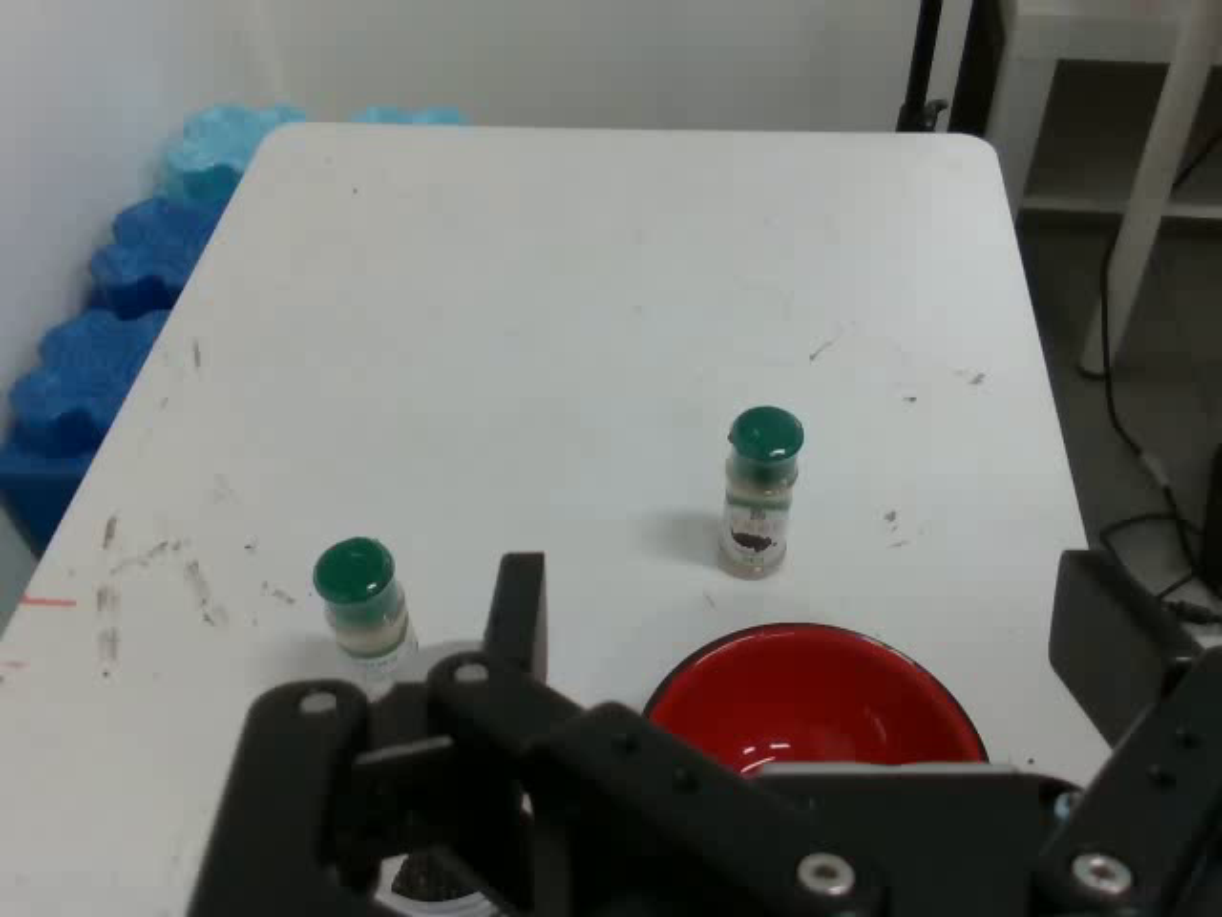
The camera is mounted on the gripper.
[INFO] grip width for the jar seen at 766,434: 3.4 cm
